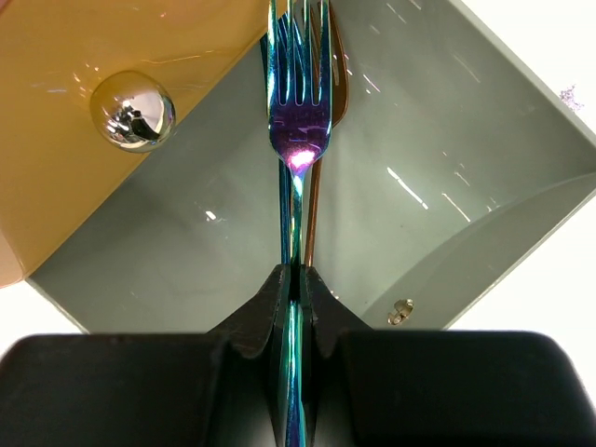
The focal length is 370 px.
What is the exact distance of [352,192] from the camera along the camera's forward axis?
23.1 centimetres

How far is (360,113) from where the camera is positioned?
22.7 centimetres

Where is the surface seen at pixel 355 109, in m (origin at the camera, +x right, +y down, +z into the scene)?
(0.037, -0.070, 0.227)

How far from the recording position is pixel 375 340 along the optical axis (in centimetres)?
3.4

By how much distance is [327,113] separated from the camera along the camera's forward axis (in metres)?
0.130

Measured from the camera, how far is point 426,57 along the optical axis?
0.714ft

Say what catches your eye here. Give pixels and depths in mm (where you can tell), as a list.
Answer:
- shiny round knob (133, 110): 101 mm
- grey-green slide-out drawer (447, 140): 220 mm
- blue utensil (284, 214)
- iridescent purple-teal fork (300, 130): 131 mm
- small brass fitting (401, 311): 194 mm

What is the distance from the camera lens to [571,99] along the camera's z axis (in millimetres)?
208

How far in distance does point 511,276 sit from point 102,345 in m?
0.241

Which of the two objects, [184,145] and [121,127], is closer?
[121,127]

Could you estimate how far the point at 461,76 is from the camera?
0.693 ft

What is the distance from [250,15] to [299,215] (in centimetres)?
7.1

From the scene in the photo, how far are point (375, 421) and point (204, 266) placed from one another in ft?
0.741

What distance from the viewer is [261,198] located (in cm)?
23.9

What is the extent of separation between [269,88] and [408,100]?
4.93 inches

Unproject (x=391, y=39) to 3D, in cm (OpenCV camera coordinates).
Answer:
(5.8, -11.0, 22.0)

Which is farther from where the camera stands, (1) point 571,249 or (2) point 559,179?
(1) point 571,249

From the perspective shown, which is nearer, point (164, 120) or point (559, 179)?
point (164, 120)
